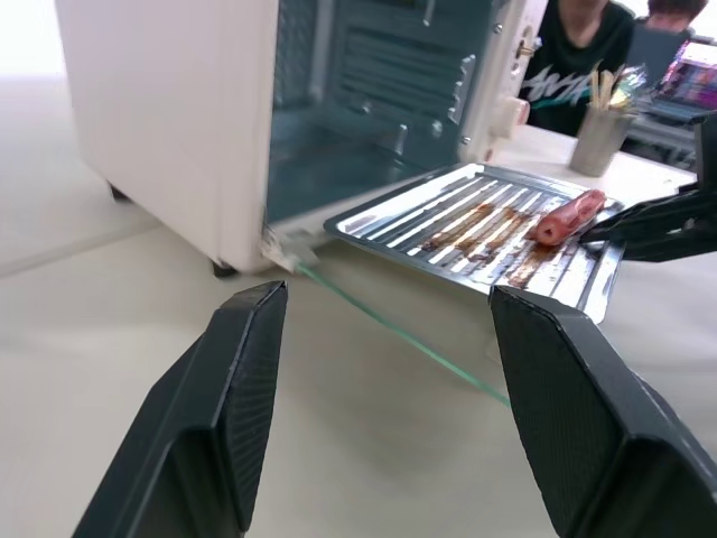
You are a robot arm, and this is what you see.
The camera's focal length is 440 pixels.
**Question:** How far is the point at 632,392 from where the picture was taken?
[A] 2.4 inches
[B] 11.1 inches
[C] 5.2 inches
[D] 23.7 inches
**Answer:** A

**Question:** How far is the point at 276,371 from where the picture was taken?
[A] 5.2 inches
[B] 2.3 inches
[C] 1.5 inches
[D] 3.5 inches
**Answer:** D

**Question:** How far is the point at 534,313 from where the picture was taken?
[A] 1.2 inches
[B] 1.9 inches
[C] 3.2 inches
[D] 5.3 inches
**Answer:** C

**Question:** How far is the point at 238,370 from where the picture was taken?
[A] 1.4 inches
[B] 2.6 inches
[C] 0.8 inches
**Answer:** B

